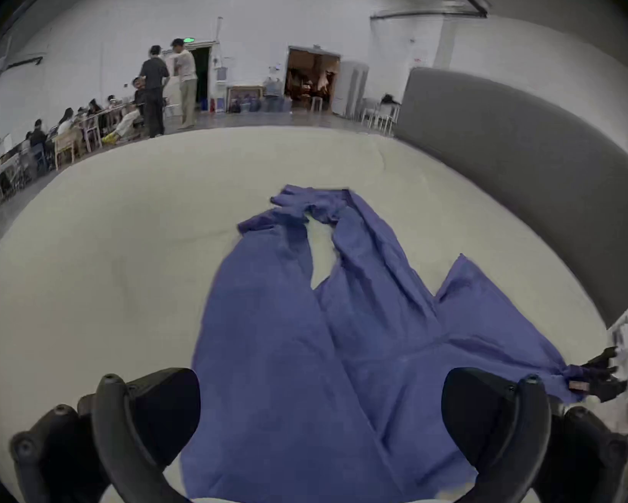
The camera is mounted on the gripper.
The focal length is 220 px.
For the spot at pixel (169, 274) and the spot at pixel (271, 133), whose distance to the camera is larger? spot at pixel (271, 133)
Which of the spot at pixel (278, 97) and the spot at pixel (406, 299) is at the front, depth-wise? spot at pixel (406, 299)
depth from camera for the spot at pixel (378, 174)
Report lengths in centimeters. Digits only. 58.2
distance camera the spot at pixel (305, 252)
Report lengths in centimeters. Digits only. 29.5
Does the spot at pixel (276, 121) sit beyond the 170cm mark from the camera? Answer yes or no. yes
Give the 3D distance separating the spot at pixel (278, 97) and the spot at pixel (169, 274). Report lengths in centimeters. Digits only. 614.7
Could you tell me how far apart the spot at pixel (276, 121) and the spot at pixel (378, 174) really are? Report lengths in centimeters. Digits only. 448.2
